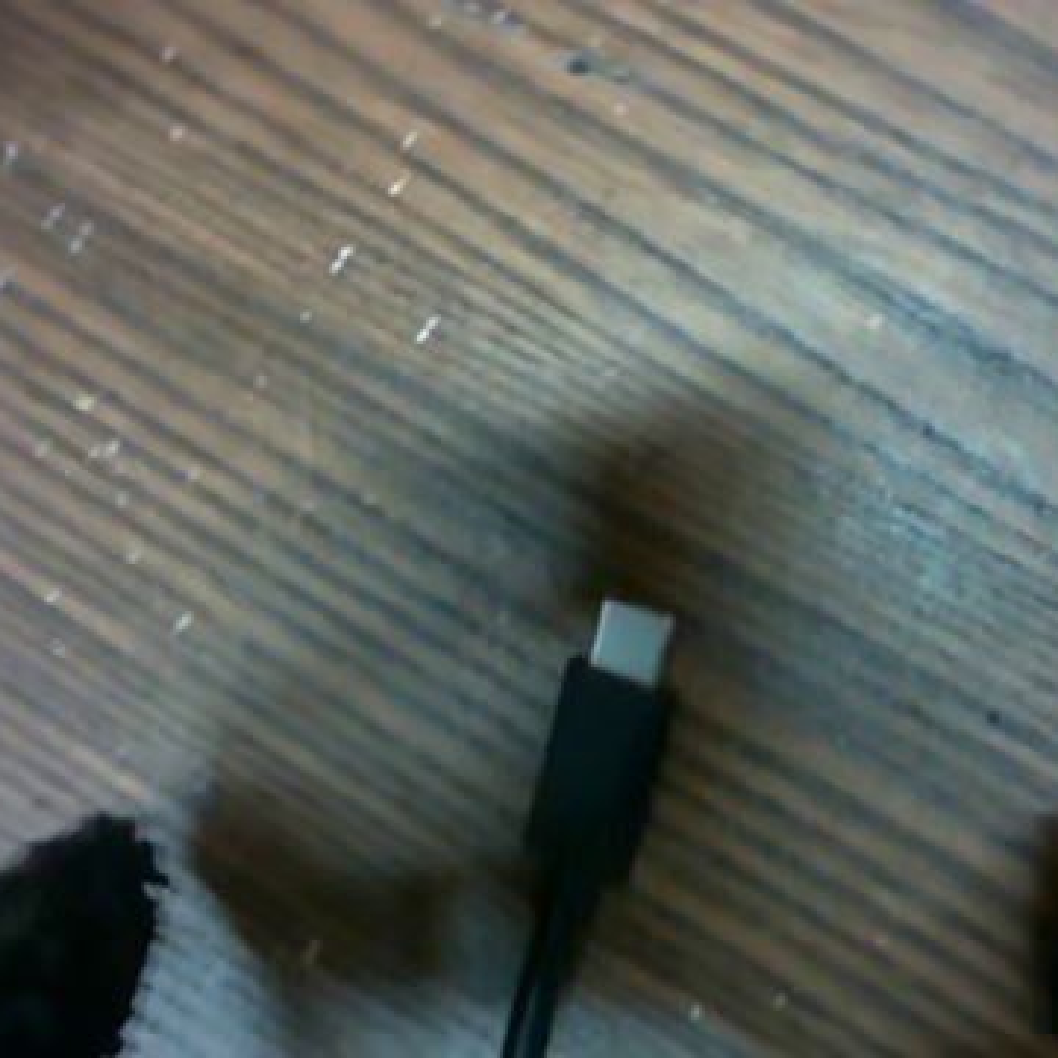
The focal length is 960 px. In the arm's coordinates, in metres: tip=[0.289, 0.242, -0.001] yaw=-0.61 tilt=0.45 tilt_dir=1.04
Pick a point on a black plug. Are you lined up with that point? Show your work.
Black plug: pixel (606, 745)
Where the gripper would land: (620, 860)
Offset right in the image ≈ -0.002 m
Offset up in the image ≈ 0.012 m
Image right, in the arm's axes = (cos(yaw), sin(yaw)) = (cos(-0.61), sin(-0.61)) = (0.820, -0.573)
Image up, in the arm's axes = (-sin(yaw), cos(yaw)) = (0.573, 0.820)
Move = offset right * image right + offset up * image up = -0.002 * (0.820, -0.573) + 0.012 * (0.573, 0.820) = (0.005, 0.011) m
Goal = tip + move = (0.289, 0.242) + (0.005, 0.011) = (0.294, 0.253) m
Length of the move = sqrt(0.005^2 + 0.011^2) = 0.012 m
Lined up (within 0.02 m)? 0.012 < 0.02, so yes
